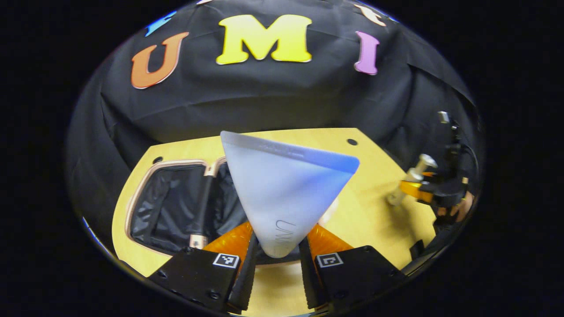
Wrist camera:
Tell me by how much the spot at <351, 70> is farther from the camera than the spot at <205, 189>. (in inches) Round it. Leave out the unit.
6
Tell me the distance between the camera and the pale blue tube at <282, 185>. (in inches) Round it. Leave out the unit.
2
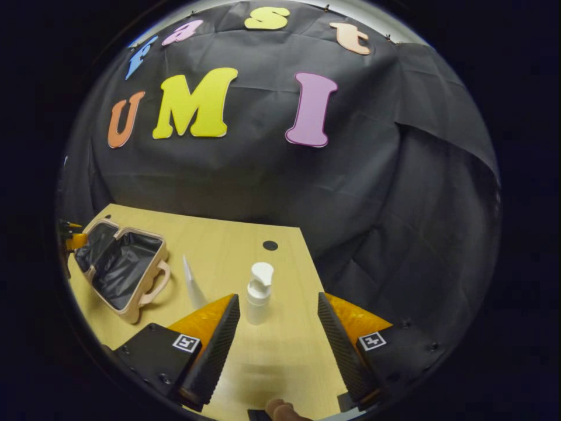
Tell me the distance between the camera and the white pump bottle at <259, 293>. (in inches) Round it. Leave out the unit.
12
